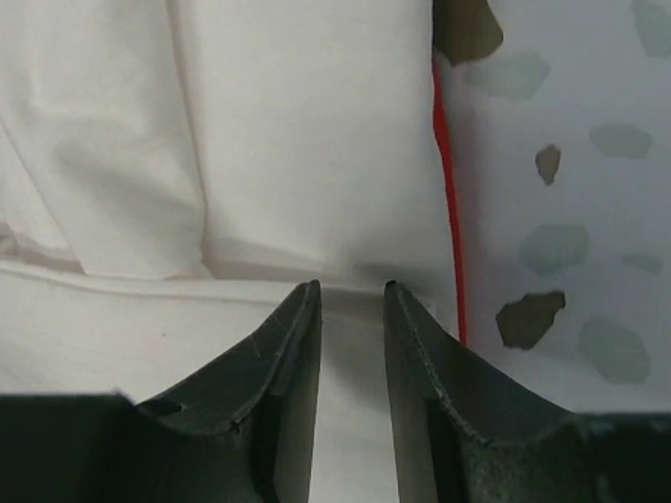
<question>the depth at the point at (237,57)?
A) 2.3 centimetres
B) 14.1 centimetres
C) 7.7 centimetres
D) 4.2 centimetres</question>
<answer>B</answer>
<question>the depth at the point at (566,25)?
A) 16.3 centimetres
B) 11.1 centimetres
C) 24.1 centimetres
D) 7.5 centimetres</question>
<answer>B</answer>
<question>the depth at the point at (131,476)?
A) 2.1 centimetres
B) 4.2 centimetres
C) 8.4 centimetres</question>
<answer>B</answer>
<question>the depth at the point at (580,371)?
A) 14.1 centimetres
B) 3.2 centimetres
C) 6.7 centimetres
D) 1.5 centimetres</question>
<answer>A</answer>
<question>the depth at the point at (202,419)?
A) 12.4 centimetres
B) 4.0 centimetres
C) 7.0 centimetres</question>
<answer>C</answer>
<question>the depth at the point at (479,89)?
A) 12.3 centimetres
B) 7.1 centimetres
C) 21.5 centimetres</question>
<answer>A</answer>
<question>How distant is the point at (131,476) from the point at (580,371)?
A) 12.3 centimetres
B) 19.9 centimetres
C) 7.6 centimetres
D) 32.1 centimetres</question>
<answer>A</answer>
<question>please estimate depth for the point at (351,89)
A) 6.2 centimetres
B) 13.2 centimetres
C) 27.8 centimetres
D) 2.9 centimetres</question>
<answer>B</answer>
